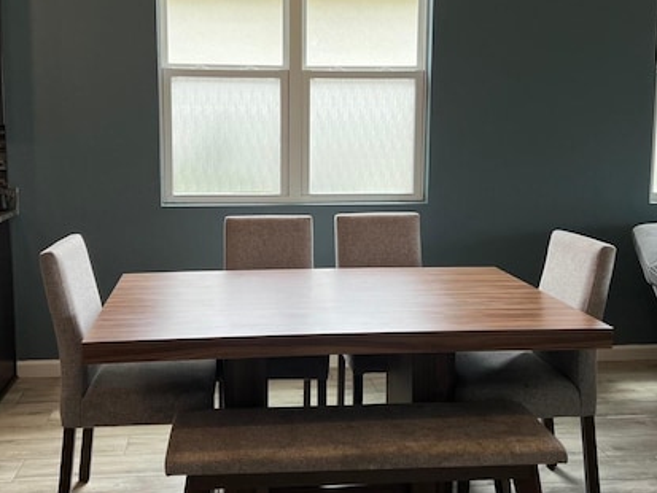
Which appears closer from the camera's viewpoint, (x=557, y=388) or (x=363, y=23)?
(x=557, y=388)

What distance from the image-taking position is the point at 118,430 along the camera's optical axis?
2.94 meters

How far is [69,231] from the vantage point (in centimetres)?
344

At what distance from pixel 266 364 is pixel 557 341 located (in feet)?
2.87

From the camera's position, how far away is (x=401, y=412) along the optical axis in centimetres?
198

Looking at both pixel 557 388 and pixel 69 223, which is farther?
pixel 69 223

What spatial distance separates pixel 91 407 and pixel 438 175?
2221mm

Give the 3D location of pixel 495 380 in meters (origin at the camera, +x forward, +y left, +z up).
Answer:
(2.24, -0.53, -0.43)

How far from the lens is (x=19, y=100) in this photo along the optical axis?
3304 millimetres

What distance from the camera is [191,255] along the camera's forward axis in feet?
11.6

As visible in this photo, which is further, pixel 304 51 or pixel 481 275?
pixel 304 51

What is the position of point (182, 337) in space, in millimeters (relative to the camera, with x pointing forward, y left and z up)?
(1725, 370, -230)

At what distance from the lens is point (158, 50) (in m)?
3.38

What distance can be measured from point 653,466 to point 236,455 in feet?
5.81

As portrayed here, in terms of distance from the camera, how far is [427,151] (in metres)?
3.65

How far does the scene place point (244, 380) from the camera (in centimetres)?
210

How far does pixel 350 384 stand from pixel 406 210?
96cm

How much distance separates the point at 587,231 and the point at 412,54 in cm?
136

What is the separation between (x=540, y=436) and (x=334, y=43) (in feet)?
7.83

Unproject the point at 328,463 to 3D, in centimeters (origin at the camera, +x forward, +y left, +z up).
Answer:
(173, 0, -54)

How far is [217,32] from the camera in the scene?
3.47 meters

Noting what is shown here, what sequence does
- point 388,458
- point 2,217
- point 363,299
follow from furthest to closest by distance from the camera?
point 2,217 > point 363,299 > point 388,458

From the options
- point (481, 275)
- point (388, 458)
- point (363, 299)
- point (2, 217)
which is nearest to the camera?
point (388, 458)
